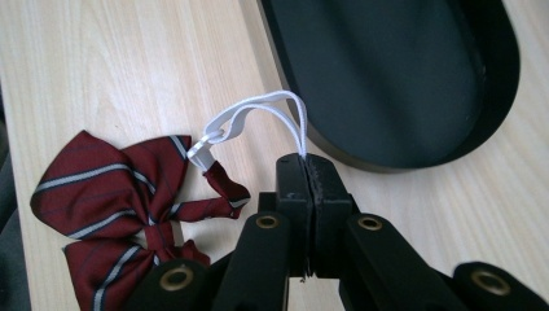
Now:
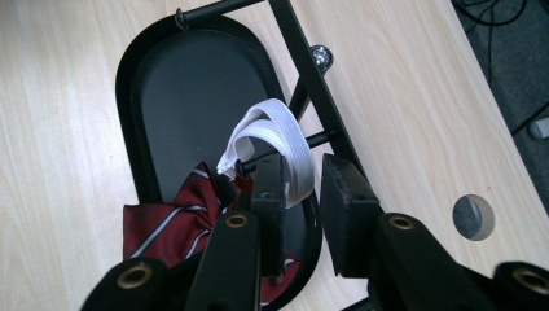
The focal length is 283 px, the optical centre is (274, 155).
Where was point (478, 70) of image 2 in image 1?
out of view
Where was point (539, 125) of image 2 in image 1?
out of view
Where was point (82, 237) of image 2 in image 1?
[183, 78]
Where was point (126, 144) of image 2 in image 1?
out of view
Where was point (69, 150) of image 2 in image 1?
out of view
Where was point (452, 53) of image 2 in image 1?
out of view
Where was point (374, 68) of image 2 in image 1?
out of view
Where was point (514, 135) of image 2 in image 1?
out of view
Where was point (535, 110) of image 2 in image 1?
out of view
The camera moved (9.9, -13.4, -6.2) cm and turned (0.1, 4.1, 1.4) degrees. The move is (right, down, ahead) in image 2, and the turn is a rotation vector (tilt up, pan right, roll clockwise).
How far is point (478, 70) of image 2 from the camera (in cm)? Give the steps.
Match in image 1: out of view, so can't triangulate
Estimated depth ≈ 32.9 cm
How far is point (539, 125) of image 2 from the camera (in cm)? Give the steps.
Match in image 1: out of view, so can't triangulate
Estimated depth ≈ 104.0 cm
